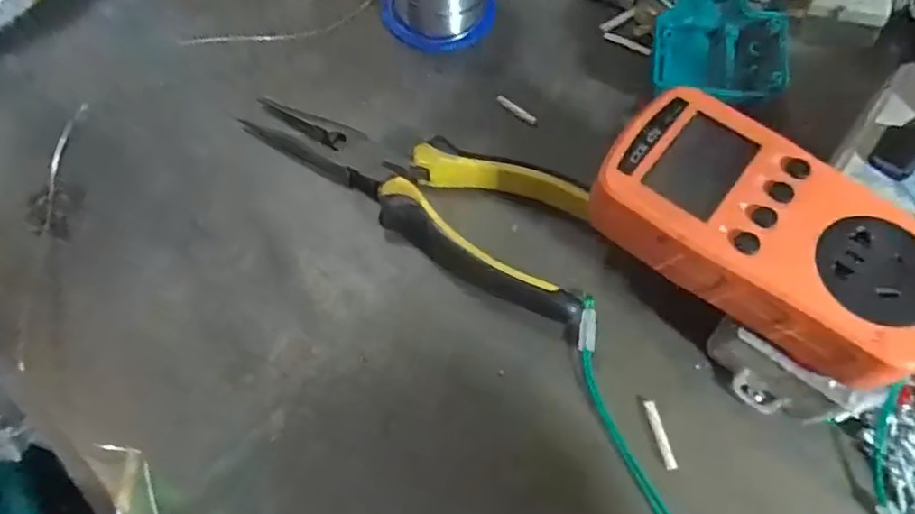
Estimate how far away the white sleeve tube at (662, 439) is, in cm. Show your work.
Edges: (646, 399), (672, 470)
True size across the view ≈ 3.1 cm
Size in pixels = √((672 - 646)² + (470 - 399)²) = 76 px
Focal length ≈ 590 px
Depth = focal length · true size / size in pixels = 590 · 3.1 / 76 = 24.1 cm
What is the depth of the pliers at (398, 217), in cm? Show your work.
Edges: (239, 120), (579, 318)
True size across the view ≈ 18.3 cm
Size in pixels = √((579 - 239)² + (318 - 120)²) = 393 px
Depth = focal length · true size / size in pixels = 590 · 18.3 / 393 = 27.5 cm
